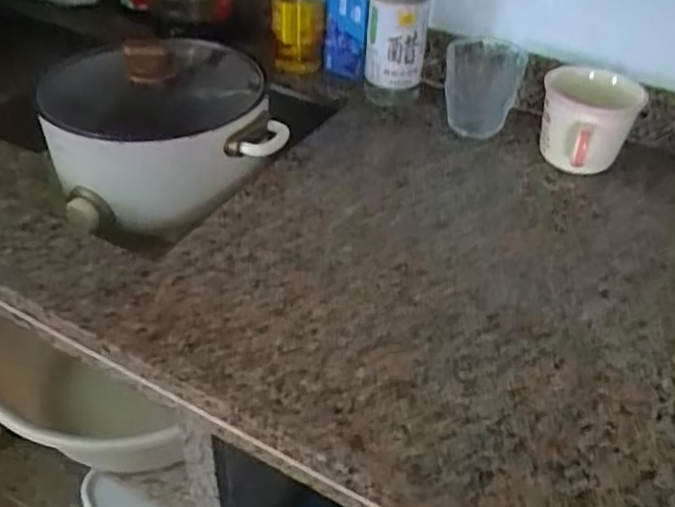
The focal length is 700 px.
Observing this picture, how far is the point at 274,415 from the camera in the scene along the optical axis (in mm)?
485

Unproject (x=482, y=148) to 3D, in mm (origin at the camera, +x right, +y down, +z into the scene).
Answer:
(154, -112, 739)

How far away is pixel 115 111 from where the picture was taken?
0.82m

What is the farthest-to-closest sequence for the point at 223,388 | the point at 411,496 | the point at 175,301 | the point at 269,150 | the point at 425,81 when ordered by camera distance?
the point at 425,81, the point at 269,150, the point at 175,301, the point at 223,388, the point at 411,496

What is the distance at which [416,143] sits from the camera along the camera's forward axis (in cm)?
75.3

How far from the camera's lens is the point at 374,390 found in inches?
19.70

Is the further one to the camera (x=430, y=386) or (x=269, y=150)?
(x=269, y=150)

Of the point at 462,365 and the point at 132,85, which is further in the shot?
the point at 132,85

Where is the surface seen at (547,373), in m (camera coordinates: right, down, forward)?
(0.157, 0.089, 0.521)

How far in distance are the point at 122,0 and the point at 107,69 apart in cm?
23.7

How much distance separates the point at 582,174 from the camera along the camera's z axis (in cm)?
68.1

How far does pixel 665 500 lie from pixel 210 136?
19.10 inches

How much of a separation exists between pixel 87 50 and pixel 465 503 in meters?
0.67

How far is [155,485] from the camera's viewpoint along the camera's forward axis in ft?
2.80

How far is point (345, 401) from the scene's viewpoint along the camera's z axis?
0.49 m

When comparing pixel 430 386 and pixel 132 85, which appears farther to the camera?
pixel 132 85

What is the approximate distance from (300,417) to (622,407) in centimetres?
22.6

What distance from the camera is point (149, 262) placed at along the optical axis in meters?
0.60

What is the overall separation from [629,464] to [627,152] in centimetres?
38.4

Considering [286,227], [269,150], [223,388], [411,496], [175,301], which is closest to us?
[411,496]

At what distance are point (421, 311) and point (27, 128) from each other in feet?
1.84

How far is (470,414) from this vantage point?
487 mm

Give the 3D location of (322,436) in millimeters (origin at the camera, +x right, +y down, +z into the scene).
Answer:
(-10, 122, 464)
